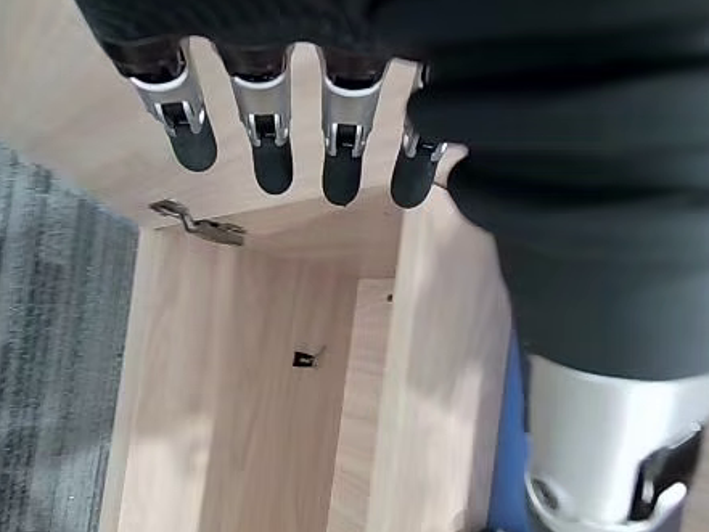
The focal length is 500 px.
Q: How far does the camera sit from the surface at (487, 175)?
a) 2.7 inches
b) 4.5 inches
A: a
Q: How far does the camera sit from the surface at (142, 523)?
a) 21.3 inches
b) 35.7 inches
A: a
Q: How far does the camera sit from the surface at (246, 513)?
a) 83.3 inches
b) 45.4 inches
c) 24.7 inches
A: c
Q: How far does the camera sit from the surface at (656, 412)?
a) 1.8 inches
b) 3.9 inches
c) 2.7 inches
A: c
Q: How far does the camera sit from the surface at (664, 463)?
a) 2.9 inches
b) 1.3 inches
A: a
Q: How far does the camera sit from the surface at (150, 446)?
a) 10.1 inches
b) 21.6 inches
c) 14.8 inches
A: b
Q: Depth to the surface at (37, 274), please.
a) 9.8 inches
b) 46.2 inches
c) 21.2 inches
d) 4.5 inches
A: c
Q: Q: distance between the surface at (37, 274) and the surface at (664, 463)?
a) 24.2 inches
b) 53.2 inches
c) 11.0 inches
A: a
